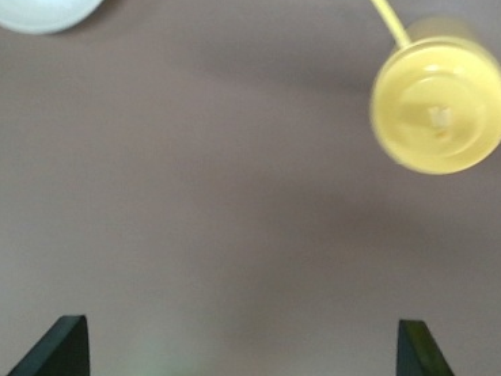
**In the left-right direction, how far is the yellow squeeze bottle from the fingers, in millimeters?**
right by 81

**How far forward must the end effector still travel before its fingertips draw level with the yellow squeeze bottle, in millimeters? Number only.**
75

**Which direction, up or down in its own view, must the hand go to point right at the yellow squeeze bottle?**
up

